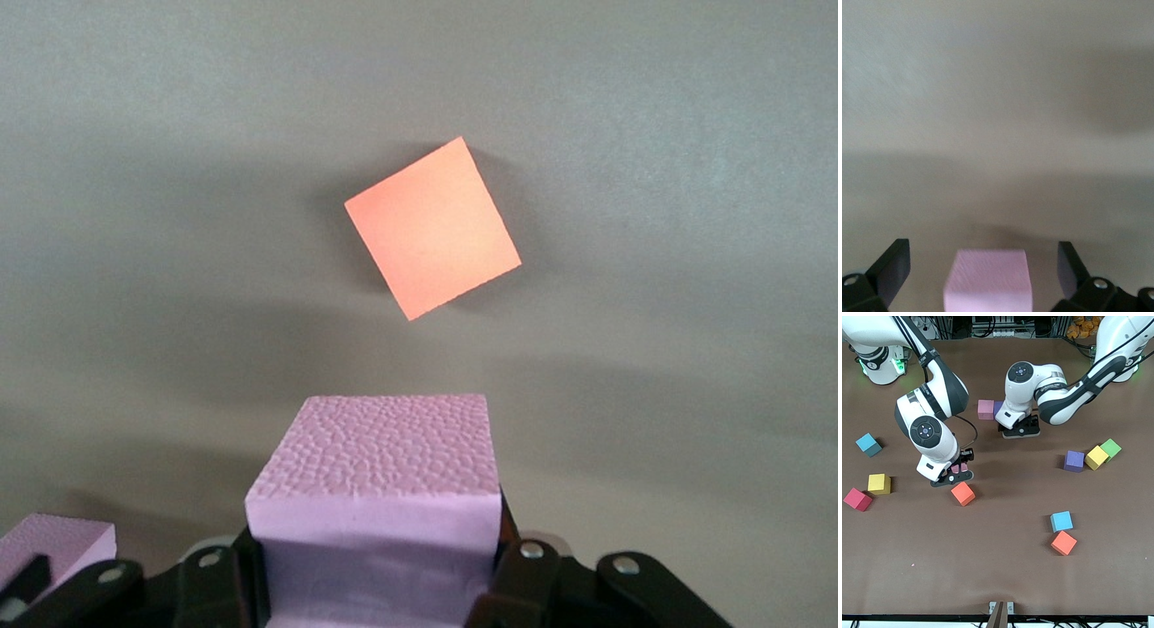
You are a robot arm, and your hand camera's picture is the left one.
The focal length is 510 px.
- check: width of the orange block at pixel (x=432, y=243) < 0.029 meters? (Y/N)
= N
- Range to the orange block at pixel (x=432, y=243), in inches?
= 8.9
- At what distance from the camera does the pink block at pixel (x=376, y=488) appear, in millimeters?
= 123
